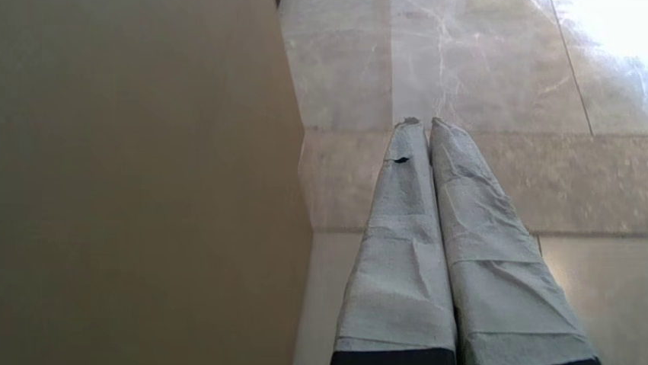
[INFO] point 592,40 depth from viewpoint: 1149 mm
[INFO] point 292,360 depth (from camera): 757 mm
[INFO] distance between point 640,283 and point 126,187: 780 mm
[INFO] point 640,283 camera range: 756 mm
